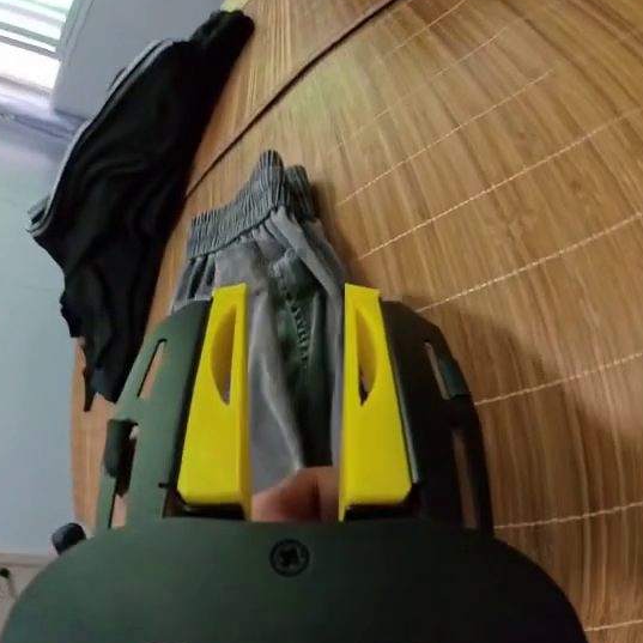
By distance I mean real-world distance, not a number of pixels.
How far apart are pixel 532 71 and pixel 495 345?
194mm

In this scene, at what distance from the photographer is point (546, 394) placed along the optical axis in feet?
0.507

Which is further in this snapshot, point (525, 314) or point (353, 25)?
point (353, 25)

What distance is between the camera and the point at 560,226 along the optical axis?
15.8 centimetres

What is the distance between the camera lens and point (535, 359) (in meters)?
0.162

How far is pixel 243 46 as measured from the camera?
1.749ft

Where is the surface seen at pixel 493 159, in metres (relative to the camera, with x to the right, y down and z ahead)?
(0.116, -0.105, 0.190)

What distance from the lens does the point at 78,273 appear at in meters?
0.660

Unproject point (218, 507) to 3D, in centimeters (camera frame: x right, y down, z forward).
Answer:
(-2.0, 3.8, 6.1)

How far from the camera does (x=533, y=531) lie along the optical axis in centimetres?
14.1

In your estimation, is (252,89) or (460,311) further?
(252,89)

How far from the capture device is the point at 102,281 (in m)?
0.627

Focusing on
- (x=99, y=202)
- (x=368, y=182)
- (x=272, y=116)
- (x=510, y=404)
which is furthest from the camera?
(x=99, y=202)

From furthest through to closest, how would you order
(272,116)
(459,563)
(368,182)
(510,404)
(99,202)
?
(99,202), (272,116), (368,182), (510,404), (459,563)

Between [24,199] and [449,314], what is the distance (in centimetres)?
240.9

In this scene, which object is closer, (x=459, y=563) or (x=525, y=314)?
(x=459, y=563)

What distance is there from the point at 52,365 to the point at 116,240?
4.721ft

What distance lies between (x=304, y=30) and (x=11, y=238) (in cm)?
205.8

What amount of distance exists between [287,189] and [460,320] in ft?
0.579

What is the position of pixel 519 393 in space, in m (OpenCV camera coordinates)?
(0.109, 0.040, 0.165)

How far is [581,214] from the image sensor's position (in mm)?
150

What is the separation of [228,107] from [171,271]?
314 millimetres

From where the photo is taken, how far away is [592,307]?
143mm
